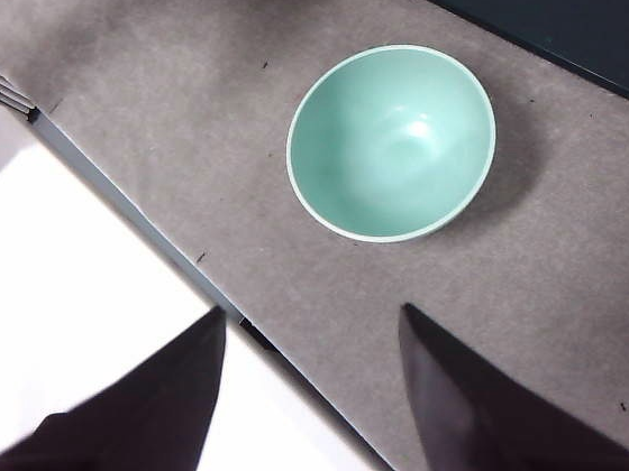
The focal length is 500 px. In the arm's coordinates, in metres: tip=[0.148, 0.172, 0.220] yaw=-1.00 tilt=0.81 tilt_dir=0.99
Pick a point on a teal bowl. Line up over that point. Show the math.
Teal bowl: pixel (392, 134)
Spot straight below the gripper: (440, 361)
Error right in the image ≈ -0.019 m
Error up in the image ≈ 0.145 m
Image right, in the arm's axes = (cos(yaw), sin(yaw)) = (cos(-1.00), sin(-1.00)) = (0.540, -0.841)
Image up, in the arm's axes = (-sin(yaw), cos(yaw)) = (0.841, 0.540)
Move = error right × image right + error up × image up = -0.019 × (0.540, -0.841) + 0.145 × (0.841, 0.540) = (0.112, 0.094) m
Goal = tip + move = (0.148, 0.172) + (0.112, 0.094) = (0.260, 0.266) m
Distance to move = √(0.112² + 0.094²) = 0.146 m
Lined up already (within 0.02 m)? 0.146 ≥ 0.02, so no
